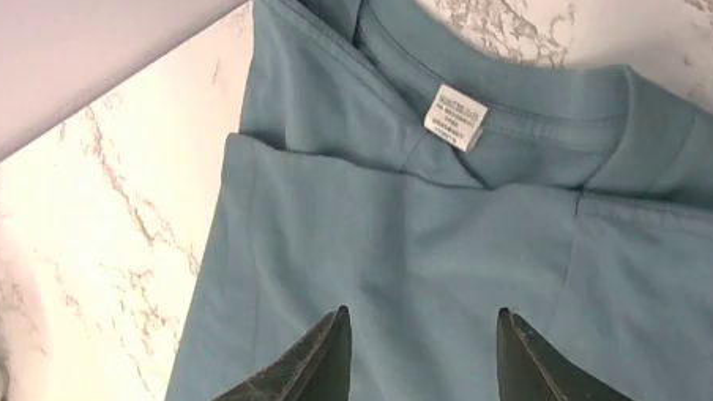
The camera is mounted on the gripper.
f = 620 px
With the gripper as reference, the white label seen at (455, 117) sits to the right.
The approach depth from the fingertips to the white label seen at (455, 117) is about 13.3 cm.
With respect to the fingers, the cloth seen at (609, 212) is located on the right.
